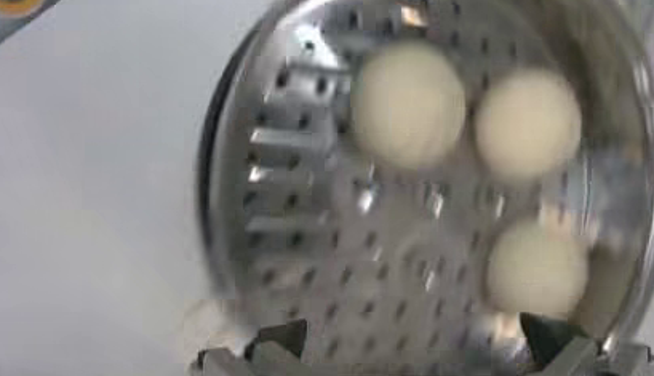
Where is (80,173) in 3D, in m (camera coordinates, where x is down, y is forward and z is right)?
(-0.010, 0.427, -0.186)

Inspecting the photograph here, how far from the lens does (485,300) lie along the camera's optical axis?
371 millimetres

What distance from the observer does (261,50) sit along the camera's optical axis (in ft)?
0.984

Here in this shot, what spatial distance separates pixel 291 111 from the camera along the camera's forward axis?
32.3cm

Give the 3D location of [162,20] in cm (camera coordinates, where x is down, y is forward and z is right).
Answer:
(-13.3, 44.3, -12.9)

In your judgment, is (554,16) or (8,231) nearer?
(554,16)

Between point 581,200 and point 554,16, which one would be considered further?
point 581,200

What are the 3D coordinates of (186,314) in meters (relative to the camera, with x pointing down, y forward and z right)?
(0.105, 0.449, -0.115)

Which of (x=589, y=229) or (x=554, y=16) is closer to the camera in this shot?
(x=554, y=16)

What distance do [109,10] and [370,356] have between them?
0.326m

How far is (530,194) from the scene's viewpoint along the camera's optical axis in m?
0.378

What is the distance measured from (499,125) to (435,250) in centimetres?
9.5

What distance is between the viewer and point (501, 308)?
0.369 metres

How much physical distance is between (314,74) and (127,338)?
267 mm

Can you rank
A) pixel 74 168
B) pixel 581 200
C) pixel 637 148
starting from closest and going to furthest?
pixel 637 148 < pixel 581 200 < pixel 74 168

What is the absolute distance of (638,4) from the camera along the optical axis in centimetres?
59.2

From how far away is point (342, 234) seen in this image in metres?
0.336

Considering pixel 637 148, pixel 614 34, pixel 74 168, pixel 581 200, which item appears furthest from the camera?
pixel 74 168

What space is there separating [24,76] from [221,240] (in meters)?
0.229

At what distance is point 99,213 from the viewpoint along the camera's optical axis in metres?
0.431

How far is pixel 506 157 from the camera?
1.121 ft

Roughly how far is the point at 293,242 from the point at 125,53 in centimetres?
22.2

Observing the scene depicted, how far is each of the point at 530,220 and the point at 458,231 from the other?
0.061 meters
